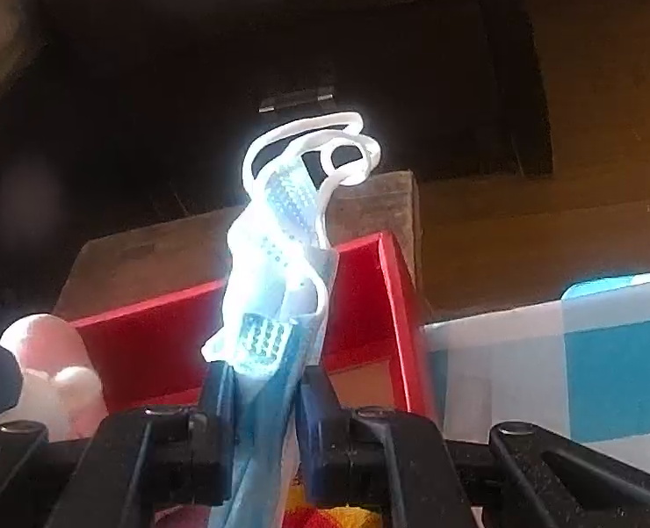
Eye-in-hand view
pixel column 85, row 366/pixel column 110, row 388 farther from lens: pixel column 110, row 388
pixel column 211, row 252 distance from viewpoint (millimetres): 432
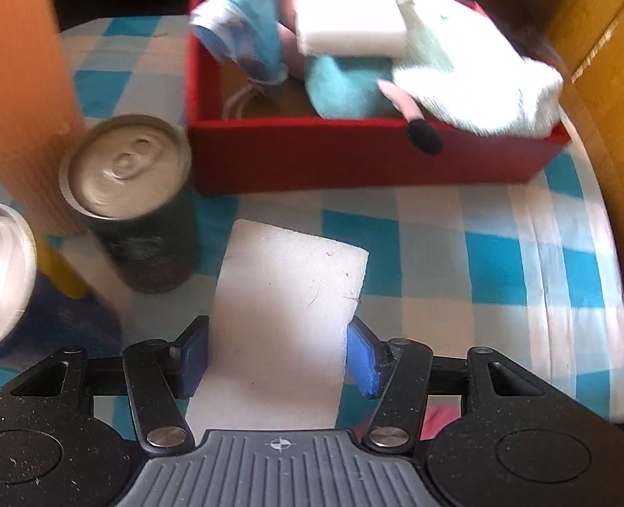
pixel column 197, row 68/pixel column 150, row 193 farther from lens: pixel column 197, row 68
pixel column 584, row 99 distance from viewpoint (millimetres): 668
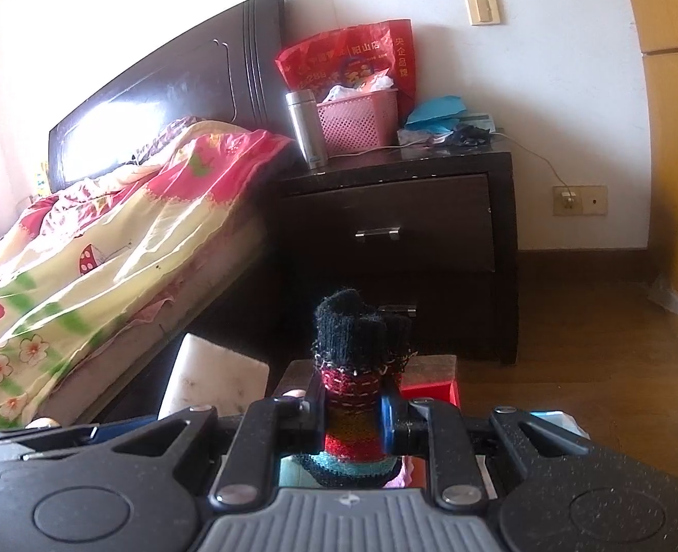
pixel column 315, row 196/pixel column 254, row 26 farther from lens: pixel column 254, row 26
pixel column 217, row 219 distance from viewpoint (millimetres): 700
